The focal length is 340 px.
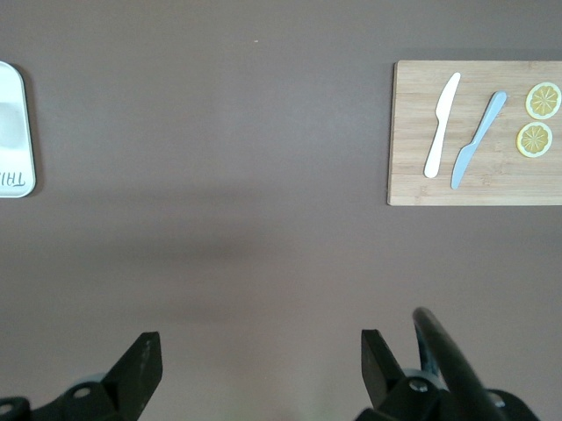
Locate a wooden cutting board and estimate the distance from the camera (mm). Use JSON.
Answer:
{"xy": [478, 132], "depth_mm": 563}

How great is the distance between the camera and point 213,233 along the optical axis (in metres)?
0.602

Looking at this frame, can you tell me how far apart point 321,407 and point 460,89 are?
2.088 ft

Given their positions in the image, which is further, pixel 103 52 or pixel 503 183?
pixel 503 183

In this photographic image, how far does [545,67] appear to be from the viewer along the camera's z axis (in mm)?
550

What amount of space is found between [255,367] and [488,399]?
61.9 centimetres

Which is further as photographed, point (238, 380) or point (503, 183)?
point (238, 380)

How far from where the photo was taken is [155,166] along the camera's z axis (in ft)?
1.900

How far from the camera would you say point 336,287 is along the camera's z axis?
24.51 inches

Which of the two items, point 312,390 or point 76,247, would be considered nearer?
point 76,247

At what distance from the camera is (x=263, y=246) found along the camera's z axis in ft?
1.991

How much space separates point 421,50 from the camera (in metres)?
0.552

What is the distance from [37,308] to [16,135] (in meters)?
0.312

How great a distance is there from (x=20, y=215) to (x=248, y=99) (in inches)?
17.67

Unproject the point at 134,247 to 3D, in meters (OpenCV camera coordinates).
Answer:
(-0.265, 0.064, 0.604)

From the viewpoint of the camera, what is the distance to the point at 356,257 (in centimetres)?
61.3

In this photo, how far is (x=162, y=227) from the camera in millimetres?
599

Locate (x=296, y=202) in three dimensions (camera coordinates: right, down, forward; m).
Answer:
(0.023, -0.017, 0.594)
